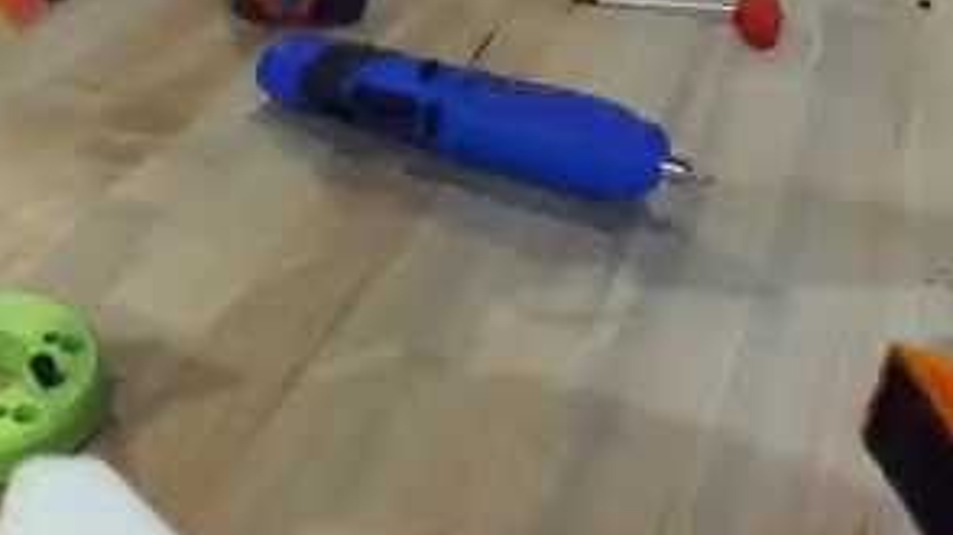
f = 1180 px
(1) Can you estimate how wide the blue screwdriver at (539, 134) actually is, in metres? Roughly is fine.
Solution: 0.04
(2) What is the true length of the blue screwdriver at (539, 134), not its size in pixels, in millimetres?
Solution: 221
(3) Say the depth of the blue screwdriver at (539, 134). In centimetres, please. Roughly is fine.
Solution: 53
